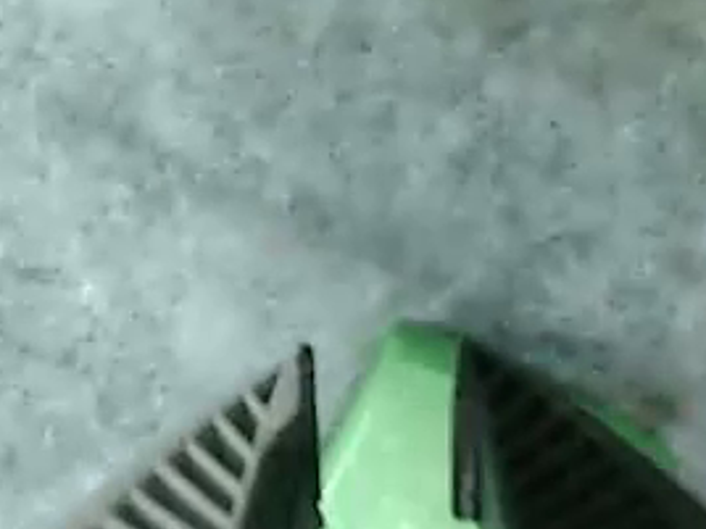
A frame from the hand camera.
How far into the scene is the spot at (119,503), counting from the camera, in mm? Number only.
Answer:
104
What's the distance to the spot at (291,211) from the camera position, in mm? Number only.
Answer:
136
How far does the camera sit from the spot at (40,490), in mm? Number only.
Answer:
152
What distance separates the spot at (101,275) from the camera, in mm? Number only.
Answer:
141
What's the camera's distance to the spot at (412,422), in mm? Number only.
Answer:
133
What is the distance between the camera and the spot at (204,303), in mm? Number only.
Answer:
141
